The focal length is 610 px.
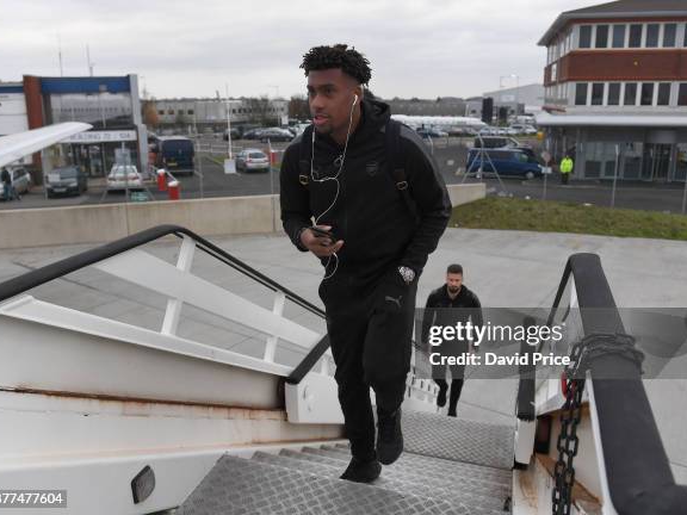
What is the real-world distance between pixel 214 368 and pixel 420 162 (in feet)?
5.08

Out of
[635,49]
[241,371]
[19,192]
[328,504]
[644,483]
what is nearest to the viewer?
[644,483]

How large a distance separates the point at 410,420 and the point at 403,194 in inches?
116

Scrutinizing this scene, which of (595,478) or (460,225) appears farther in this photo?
(460,225)

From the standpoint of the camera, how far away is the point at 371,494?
8.56 ft

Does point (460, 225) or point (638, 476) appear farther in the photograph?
point (460, 225)

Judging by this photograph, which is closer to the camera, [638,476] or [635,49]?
[638,476]

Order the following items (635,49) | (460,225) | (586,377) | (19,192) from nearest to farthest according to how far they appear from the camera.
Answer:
1. (586,377)
2. (460,225)
3. (19,192)
4. (635,49)

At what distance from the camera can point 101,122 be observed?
1115 inches

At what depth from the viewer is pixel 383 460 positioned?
115 inches

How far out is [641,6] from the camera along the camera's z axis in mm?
31429

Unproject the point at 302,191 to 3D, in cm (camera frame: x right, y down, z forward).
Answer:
(-19, -30, 282)

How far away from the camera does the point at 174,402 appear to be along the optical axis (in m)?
2.86

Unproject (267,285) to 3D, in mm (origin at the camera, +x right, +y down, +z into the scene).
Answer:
(-490, 181, 3974)

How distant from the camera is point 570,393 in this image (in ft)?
6.17

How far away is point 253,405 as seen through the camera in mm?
3564

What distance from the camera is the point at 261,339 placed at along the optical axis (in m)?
8.13

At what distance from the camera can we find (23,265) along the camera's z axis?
11724 mm

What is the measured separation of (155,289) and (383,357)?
110 centimetres

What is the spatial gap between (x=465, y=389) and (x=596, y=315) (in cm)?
532

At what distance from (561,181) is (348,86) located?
27978 mm

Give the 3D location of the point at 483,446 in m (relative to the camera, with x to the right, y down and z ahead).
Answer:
(1.04, 1.41, 4.54)

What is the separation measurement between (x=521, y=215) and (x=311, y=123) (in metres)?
14.6
